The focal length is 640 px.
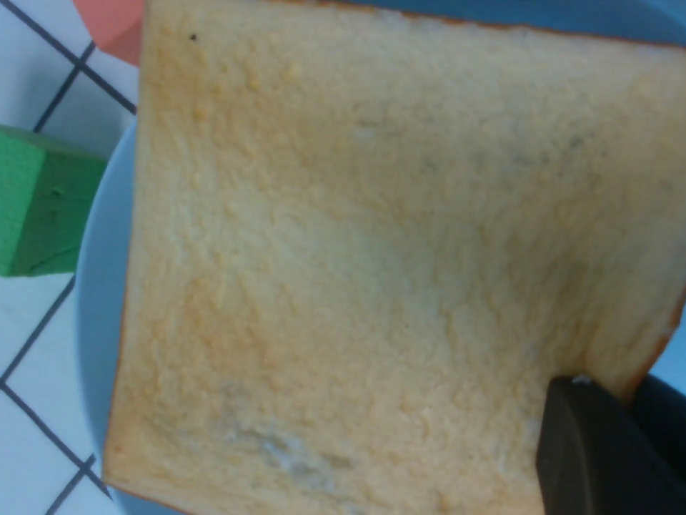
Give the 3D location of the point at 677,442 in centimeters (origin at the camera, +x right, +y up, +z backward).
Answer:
(4.9, -2.7, -9.4)

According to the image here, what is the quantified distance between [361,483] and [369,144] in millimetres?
58

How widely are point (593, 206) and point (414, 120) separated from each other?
3.0cm

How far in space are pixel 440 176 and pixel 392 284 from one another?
19mm

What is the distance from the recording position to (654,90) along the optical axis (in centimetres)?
9.4

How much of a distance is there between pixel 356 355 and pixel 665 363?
9.5cm

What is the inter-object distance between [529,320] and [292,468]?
4.8 cm

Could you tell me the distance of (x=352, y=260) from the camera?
4.19 inches

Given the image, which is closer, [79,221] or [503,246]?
[503,246]

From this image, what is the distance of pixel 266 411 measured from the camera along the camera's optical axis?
11.2 centimetres

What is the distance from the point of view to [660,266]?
98 mm

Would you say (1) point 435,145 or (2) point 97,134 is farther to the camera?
(2) point 97,134

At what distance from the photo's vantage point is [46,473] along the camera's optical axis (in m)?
0.205

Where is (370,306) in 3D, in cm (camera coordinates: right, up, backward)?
(0.5, -0.8, -10.7)

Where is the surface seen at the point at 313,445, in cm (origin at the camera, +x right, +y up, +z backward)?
(-0.5, -3.3, -11.2)

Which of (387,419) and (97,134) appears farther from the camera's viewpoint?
(97,134)

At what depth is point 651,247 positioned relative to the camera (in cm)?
9.8

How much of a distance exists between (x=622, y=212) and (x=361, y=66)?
0.046 metres

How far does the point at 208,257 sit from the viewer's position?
0.110 m

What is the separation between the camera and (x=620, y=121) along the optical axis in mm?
96

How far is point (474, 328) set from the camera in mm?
104
